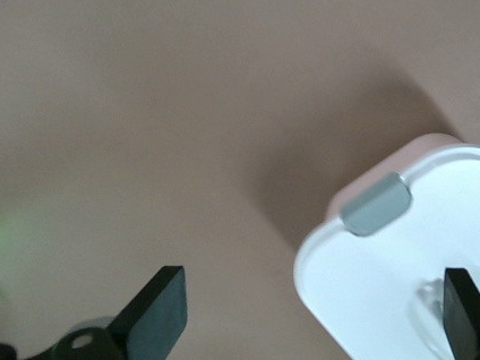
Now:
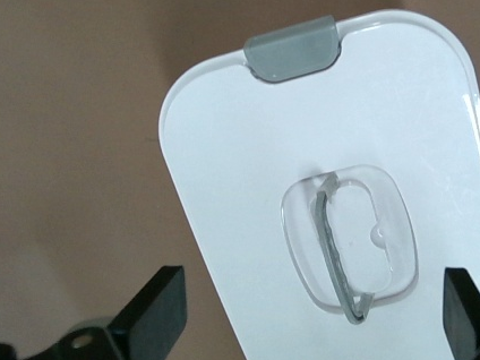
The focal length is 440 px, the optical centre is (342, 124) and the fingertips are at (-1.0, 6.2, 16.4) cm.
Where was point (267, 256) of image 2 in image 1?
[410, 353]
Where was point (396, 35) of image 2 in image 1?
[450, 171]
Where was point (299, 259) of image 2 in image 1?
[435, 347]
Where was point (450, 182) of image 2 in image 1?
out of view
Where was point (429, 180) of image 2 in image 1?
out of view
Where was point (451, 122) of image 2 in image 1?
out of view
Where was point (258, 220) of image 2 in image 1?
[394, 330]
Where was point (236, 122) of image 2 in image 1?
[353, 270]
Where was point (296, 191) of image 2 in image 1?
[415, 301]
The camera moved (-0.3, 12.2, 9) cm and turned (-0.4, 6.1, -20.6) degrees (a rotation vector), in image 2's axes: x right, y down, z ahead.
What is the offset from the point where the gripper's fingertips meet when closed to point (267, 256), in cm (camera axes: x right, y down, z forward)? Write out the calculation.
Match in image 1: (410, 353)
Lens distortion: small
Corrected for the turn = (410, 353) rotated by (0.4, -6.1, 20.6) degrees = (280, 350)
Disparity in y = 350 - 256 = 94 px
Pixels from centre = 350 - 124 = 226 px
Depth = (focal length · move down - pixels from centre · move ahead) / disparity = (440 · 12.2 - 226 · 9) / 94 = (5368 - 2034) / 94 = 3334 / 94 = 35.5 cm
Right of the camera = (x - centre x) · depth / focal length = (267 - 342) · 35.5 / 440 = -6.1 cm
Down from the camera = (y - centre y) · depth / focal length = (256 - 124) · 35.5 / 440 = 10.7 cm
From the fingertips = (right, down, depth) - fingertips = (-6.1, 10.7, 35.5) - (-1.0, 6.2, 16.4) = (-5.1, 4.5, 19.1) cm
Between the fingers? no
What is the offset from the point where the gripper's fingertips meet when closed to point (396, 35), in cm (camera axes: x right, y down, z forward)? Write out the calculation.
Match in image 1: (450, 171)
Lens distortion: small
Corrected for the turn = (450, 171) rotated by (0.4, -6.1, 20.6) degrees = (380, 193)
Disparity in y = 193 - 35 = 158 px
Pixels from centre = 193 - 124 = 69 px
Depth = (focal length · move down - pixels from centre · move ahead) / disparity = (440 · 12.2 - 69 · 9) / 158 = (5368 - 621) / 158 = 4747 / 158 = 30.0 cm
Right of the camera = (x - centre x) · depth / focal length = (396 - 342) · 30.0 / 440 = 3.7 cm
Down from the camera = (y - centre y) · depth / focal length = (35 - 124) · 30.0 / 440 = -6.1 cm
From the fingertips = (right, down, depth) - fingertips = (3.7, -6.1, 30.0) - (-1.0, 6.2, 16.4) = (4.7, -12.3, 13.6) cm
Between the fingers? no
